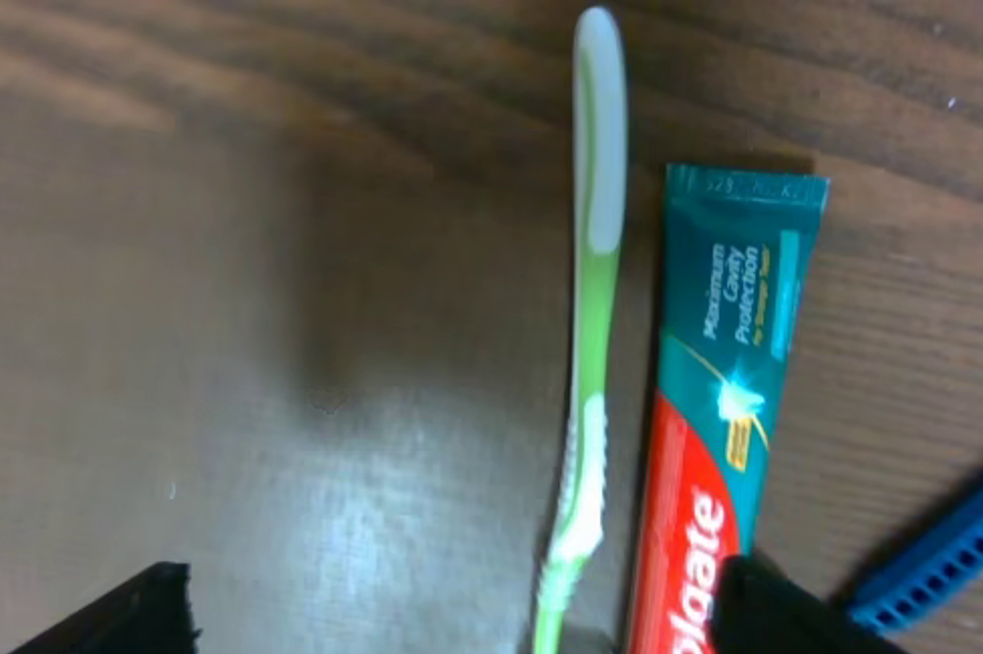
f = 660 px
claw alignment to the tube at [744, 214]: right 66 millimetres and up 40 millimetres
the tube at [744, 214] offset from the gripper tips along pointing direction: 67 millimetres
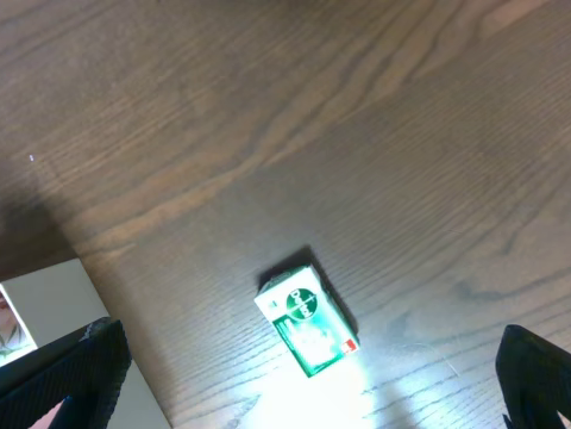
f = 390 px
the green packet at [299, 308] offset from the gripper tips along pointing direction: 193 millimetres
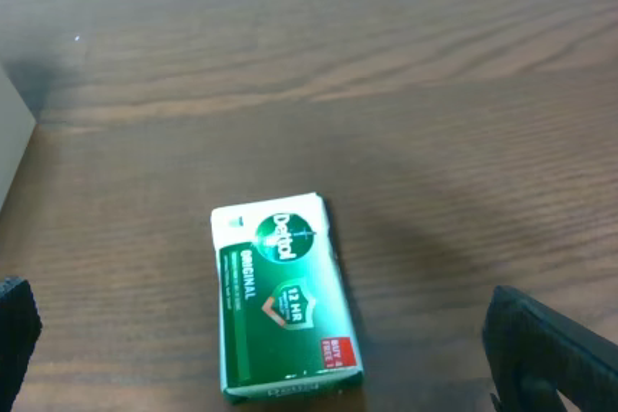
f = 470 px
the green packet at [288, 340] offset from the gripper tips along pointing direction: 67 millimetres
